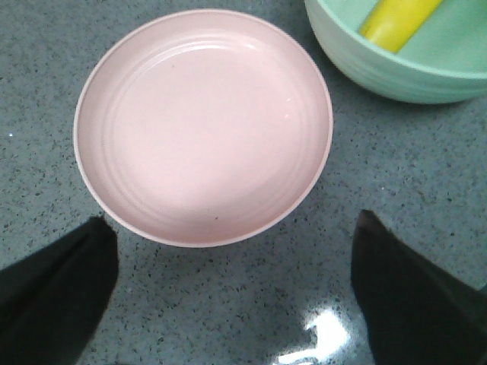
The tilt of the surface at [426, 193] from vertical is 90°.
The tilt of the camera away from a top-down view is 18°.
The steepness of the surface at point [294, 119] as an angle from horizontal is 25°.
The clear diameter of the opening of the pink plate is 19 cm.
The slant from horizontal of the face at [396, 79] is 78°.
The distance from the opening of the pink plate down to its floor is 2 cm.
